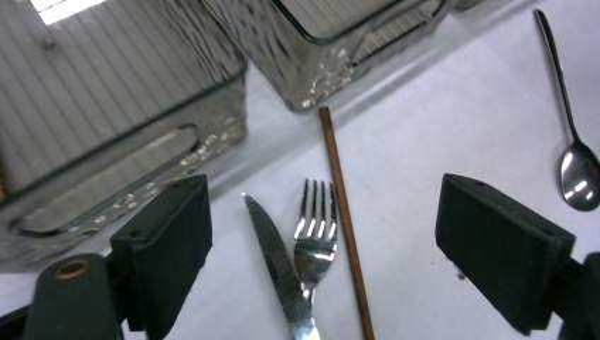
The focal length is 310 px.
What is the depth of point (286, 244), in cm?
19.0
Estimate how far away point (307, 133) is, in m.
0.215
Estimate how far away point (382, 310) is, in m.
0.187
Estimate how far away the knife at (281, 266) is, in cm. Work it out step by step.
True span ≈ 1.3 cm
Endpoints: (269, 271), (291, 263)
Span in pixels = √((291 - 269)² + (271 - 263)²) = 23 px
Distance from the camera = focal length × true span / span in pixels = 310 × 1.3 / 23 = 17.5 cm
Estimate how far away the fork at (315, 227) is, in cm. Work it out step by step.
True span ≈ 6.9 cm
Endpoints: (315, 182), (315, 293)
Span in pixels = 293 - 182 = 111 px
Distance from the camera = focal length × true span / span in pixels = 310 × 6.9 / 111 = 19.3 cm
